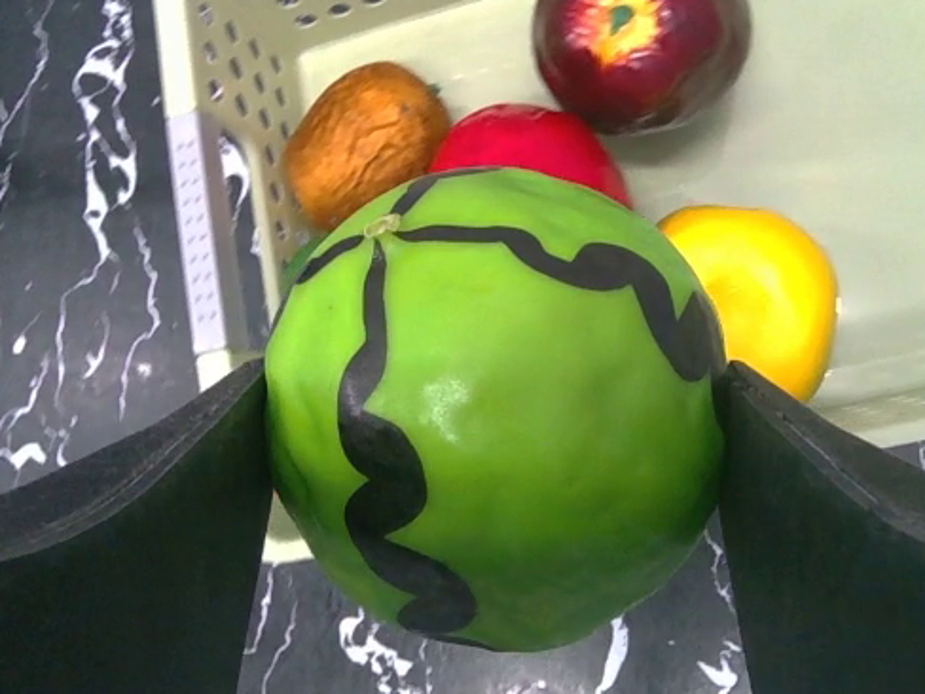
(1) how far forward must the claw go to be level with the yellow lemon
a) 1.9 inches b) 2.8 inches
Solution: b)
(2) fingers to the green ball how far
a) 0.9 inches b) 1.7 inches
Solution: b)
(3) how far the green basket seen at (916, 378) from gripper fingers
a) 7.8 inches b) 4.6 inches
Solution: a)
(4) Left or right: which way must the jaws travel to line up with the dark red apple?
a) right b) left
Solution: a)
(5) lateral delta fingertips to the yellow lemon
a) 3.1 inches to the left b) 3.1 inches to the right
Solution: b)
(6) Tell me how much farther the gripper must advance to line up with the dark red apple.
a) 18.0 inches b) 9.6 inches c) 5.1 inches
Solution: c)
